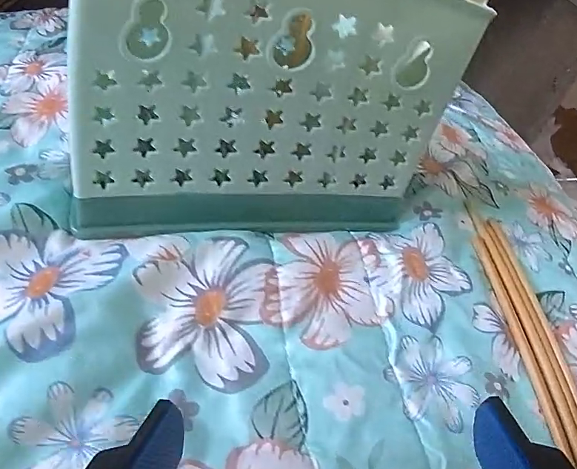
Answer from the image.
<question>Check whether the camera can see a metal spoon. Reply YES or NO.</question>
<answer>NO.</answer>
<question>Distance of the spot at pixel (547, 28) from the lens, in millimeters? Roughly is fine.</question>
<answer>Approx. 487 mm.</answer>
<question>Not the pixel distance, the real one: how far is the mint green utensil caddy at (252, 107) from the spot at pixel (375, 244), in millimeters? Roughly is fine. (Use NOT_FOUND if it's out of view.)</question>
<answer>Approx. 104 mm.</answer>
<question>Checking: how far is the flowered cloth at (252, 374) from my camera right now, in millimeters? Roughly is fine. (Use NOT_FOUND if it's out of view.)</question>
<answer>Approx. 182 mm.</answer>
